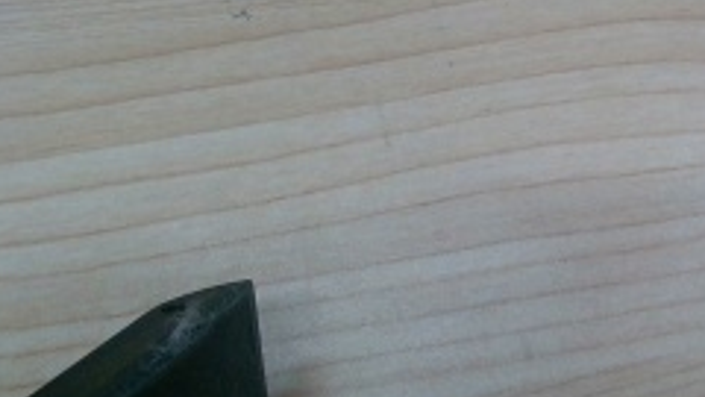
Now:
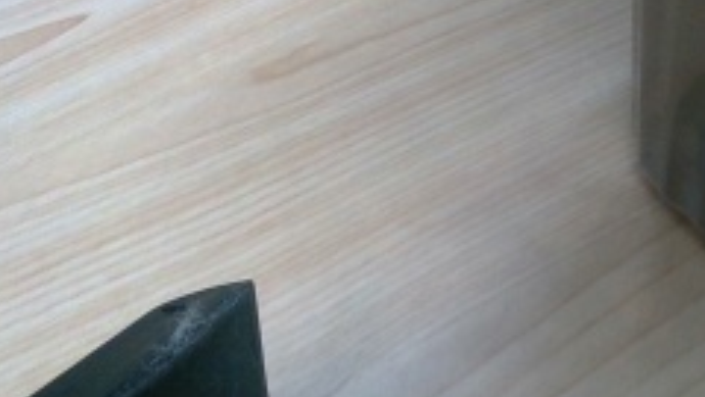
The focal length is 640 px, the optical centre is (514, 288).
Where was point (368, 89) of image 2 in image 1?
out of view
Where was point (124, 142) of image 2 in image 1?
out of view
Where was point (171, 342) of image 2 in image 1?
on the gripper
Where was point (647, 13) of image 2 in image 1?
out of view
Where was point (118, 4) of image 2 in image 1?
out of view
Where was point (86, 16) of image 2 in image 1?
out of view
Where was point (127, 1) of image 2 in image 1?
out of view
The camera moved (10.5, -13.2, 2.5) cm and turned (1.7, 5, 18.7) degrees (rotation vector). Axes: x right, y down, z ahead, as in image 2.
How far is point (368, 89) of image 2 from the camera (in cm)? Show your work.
Same point in image 1: out of view, so can't triangulate
Depth ≈ 16.8 cm
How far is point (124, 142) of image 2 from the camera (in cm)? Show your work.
Same point in image 1: out of view, so can't triangulate
Depth ≈ 16.5 cm
